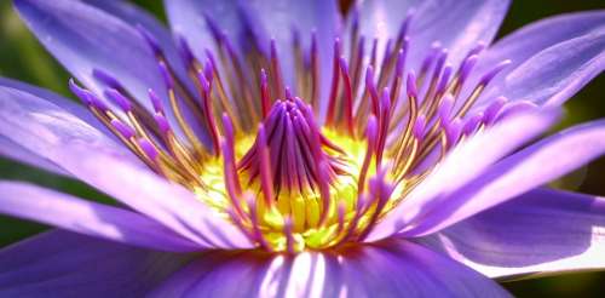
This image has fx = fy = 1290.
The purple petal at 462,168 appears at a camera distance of 6.8 inches.
